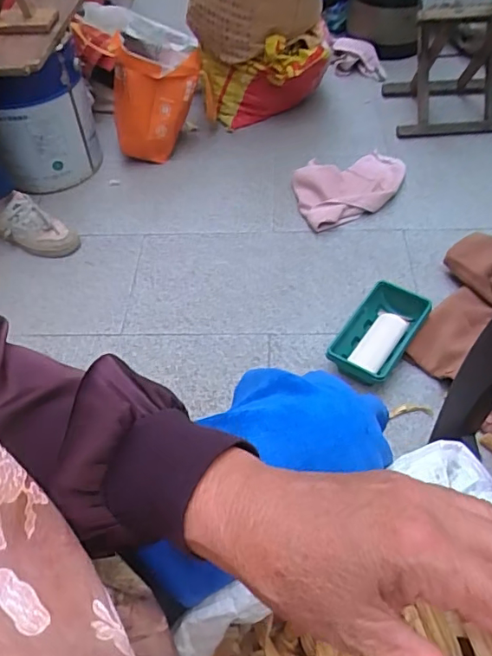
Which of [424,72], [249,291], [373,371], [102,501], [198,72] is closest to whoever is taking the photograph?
[102,501]

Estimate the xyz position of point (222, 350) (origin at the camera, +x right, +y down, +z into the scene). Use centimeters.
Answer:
(-4.7, 4.5, 103.0)

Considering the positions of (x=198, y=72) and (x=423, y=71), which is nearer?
(x=198, y=72)

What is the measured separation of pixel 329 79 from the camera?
1.673 metres

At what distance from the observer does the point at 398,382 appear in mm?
957

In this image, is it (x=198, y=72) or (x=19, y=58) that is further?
(x=198, y=72)

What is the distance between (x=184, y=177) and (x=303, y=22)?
1.629 feet

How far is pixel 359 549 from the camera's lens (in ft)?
0.645

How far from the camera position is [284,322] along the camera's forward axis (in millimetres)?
1072

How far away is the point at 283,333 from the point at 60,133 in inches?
30.10

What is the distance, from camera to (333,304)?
1.097 metres

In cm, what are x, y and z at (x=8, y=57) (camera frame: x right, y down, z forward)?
(-52.3, -59.5, 115.5)

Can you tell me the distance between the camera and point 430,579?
0.188 m

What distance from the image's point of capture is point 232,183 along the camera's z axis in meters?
1.369

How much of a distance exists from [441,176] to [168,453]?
1.305m

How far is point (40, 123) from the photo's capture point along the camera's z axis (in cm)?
125.3

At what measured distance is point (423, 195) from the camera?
130.1 cm

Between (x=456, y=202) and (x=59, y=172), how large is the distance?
1010mm

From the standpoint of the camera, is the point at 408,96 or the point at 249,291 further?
the point at 408,96

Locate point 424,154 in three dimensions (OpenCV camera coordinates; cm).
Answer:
(47.8, -46.4, 140.5)

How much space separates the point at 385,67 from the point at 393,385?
123.1 centimetres

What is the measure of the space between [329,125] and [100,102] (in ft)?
2.275

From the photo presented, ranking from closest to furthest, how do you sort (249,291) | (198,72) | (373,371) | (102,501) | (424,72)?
(102,501) → (373,371) → (249,291) → (198,72) → (424,72)
